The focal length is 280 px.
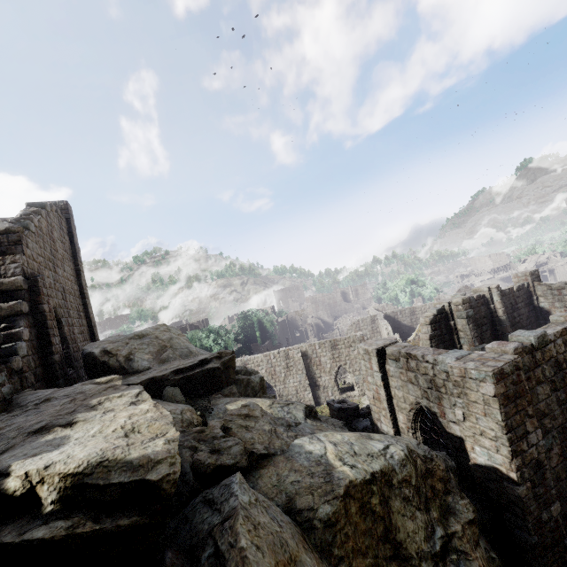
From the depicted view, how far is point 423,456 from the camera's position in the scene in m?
6.74

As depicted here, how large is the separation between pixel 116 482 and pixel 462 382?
8.61m

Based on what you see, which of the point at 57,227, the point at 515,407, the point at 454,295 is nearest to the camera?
the point at 515,407

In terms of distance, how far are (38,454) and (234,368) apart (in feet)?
37.5

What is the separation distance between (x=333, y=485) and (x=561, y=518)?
7633 mm

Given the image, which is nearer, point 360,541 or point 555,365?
point 360,541

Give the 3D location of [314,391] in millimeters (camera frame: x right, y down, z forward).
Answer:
(3207, 11296, 29750)

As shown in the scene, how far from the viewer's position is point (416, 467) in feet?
20.7

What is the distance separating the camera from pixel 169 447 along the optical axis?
396 cm

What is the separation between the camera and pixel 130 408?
575 cm

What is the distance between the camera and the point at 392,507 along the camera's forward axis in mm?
5391

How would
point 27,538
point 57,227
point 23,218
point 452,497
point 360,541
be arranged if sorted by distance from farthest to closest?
point 57,227, point 23,218, point 452,497, point 360,541, point 27,538

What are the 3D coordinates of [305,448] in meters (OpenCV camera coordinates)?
(0.49, 3.75, 6.43)

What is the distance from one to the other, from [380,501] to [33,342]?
11.8 m

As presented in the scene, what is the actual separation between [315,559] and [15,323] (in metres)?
11.3

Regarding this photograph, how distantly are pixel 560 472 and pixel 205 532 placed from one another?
34.4 feet

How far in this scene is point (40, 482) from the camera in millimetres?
3637

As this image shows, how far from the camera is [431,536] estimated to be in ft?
18.0

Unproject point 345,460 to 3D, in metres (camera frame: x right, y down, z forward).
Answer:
(1.25, 3.59, 5.76)

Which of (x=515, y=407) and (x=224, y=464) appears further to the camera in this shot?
(x=515, y=407)

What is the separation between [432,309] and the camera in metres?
19.8

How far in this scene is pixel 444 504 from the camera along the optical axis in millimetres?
6238

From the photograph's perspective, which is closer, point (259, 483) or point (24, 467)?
point (24, 467)
